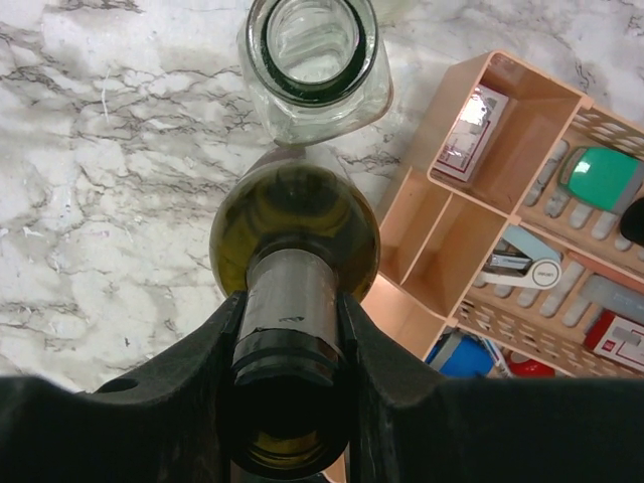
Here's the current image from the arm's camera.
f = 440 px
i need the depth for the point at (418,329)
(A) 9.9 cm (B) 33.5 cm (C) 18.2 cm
B
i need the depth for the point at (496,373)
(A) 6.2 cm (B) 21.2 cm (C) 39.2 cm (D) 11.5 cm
C
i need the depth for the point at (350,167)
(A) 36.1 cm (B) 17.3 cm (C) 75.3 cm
A
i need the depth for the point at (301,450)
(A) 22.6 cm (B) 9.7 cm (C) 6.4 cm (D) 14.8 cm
B
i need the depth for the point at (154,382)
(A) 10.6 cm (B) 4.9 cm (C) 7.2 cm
C
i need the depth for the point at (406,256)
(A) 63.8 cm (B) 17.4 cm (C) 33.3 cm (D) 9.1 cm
C
